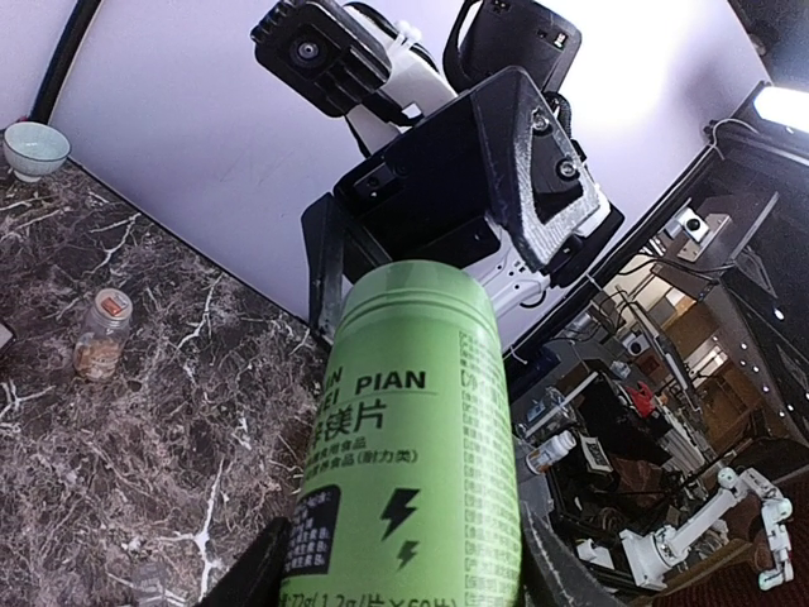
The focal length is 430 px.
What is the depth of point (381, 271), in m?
0.123
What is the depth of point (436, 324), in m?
0.102
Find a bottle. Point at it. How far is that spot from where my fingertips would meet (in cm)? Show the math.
Where the fingertips would meet: pixel (404, 535), depth: about 9.2 cm
Bottle: pixel (406, 519), depth: about 6.5 cm
Forward = object depth - fingertip depth = 6.5 - 9.2 = -2.7 cm
Right of the fingertips: about 0.0 cm
Down from the fingertips: about -1.9 cm
Total distance = sqrt(forward^2 + right^2 + down^2) = sqrt((-2.7)^2 + 0.0^2 + (-1.9)^2) = 3.3 cm
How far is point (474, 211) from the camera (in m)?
0.192
